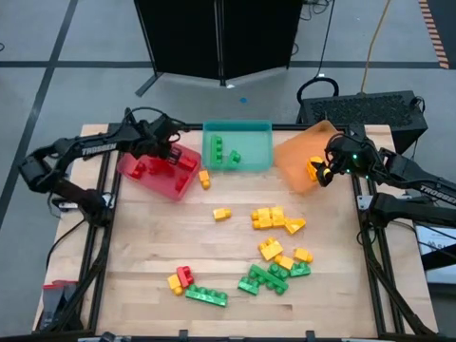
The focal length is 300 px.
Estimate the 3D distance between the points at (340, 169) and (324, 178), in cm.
5.7
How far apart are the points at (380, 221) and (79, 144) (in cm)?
86.5
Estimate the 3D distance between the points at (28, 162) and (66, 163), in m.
0.078
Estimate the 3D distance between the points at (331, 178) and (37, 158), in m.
0.754
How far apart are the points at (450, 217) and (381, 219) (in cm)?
17.7
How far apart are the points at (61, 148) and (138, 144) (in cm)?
19.0
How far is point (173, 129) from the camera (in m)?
0.893
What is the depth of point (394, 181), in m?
0.736
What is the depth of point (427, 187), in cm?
71.9
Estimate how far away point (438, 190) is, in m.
0.707
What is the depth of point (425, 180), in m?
0.721
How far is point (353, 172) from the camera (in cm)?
82.8
